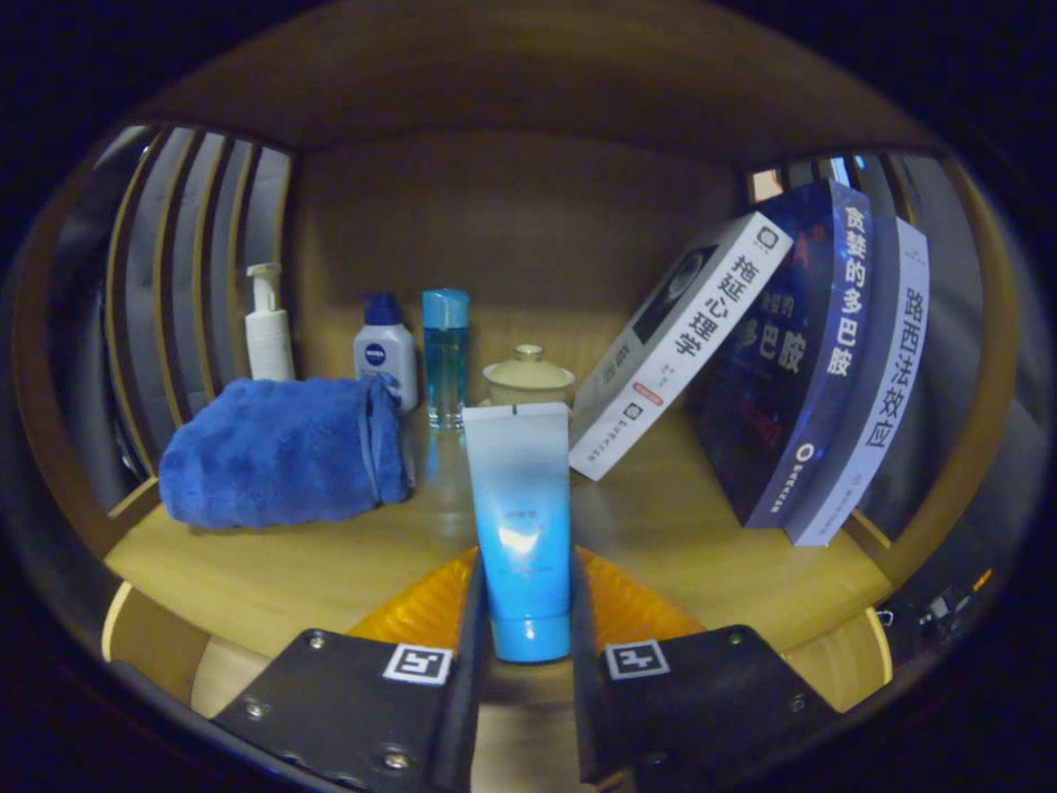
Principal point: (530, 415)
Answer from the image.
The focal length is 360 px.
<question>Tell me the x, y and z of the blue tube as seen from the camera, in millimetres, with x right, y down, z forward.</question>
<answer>(-3, 42, 119)</answer>
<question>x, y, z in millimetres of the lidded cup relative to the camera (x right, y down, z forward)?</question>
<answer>(-1, -35, 303)</answer>
